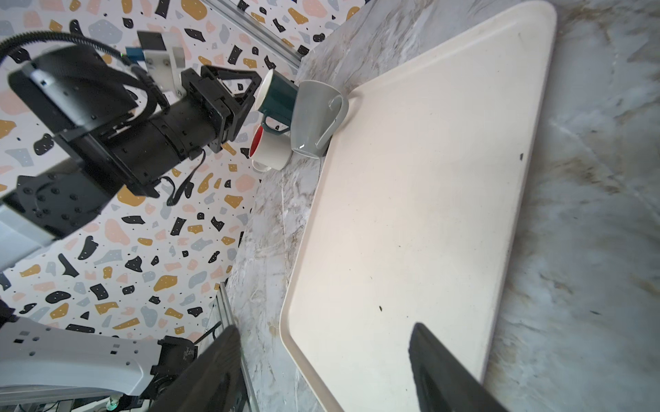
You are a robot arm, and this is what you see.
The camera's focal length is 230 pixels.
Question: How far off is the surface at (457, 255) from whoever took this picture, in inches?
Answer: About 7.4 inches.

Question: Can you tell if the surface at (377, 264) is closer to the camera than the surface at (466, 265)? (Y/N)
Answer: N

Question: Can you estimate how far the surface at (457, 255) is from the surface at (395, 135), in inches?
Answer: Approximately 6.0 inches.

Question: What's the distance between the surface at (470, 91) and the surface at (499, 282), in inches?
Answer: Around 6.3 inches, point to point.

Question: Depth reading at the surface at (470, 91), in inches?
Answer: About 8.5 inches from the camera.

